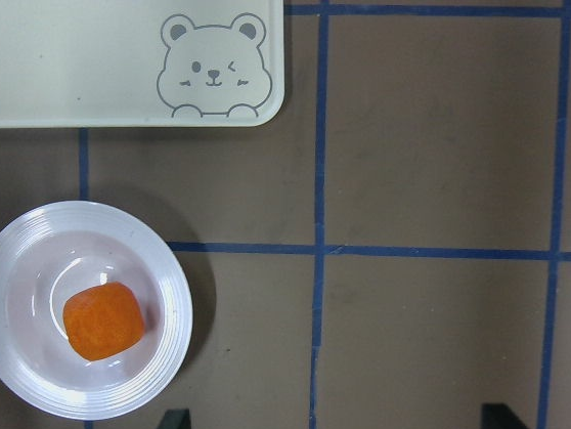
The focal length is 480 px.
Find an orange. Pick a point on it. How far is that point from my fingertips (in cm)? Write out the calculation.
Where the fingertips would meet: at (332, 417), depth: about 16.0 cm
Orange: at (103, 319), depth: about 43.8 cm
Ahead = object depth - fingertip depth = 43.8 - 16.0 = 27.8 cm
Right of the fingertips: about -19.0 cm
Down from the fingertips: about 1.1 cm
Total distance = sqrt(ahead^2 + right^2 + down^2) = sqrt(27.8^2 + (-19.0)^2 + 1.1^2) = 33.7 cm
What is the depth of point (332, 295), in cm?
49.6
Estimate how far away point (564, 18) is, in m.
0.460
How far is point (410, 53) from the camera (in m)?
0.469
